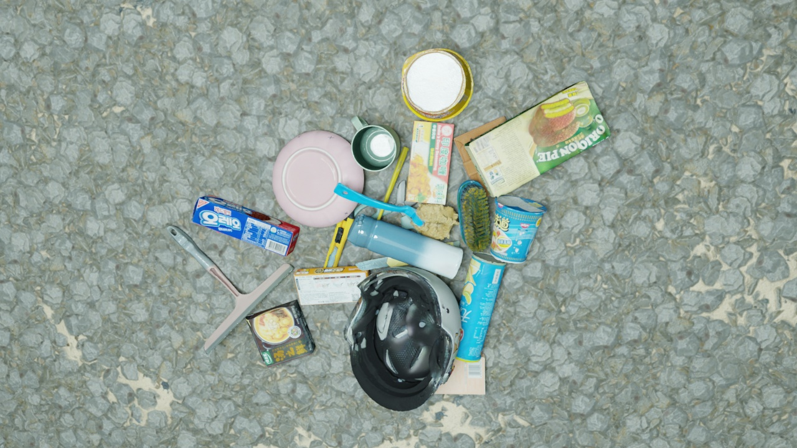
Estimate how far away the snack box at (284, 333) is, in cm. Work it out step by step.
Edges: (271, 308), (291, 360)
True size parallel to the image plane ≈ 11.8 cm
Size in the image = √((291 − 271)² + (360 − 308)²) = 56 px
Focal length ≈ 570 px
Distance = focal length × true size / size in the image = 570 × 11.8 / 56 = 120.1 cm
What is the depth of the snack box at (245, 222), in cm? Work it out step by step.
Edges: (194, 205), (295, 243)
True size parallel to the image plane ≈ 21.9 cm
Size in the image = √((295 − 194)² + (243 − 205)²) = 108 px
Distance = focal length × true size / size in the image = 570 × 21.9 / 108 = 115.6 cm
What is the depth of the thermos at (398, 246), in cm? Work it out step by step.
Edges: (351, 227), (461, 265)
True size parallel to the image plane ≈ 22.3 cm
Size in the image = √((461 − 351)² + (265 − 227)²) = 116 px
Distance = focal length × true size / size in the image = 570 × 22.3 / 116 = 109.6 cm
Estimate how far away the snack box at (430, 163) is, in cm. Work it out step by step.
Edges: (435, 122), (426, 203)
True size parallel to the image plane ≈ 15.7 cm
Size in the image = √((435 − 426)² + (203 − 122)²) = 81 px
Distance = focal length × true size / size in the image = 570 × 15.7 / 81 = 110.5 cm
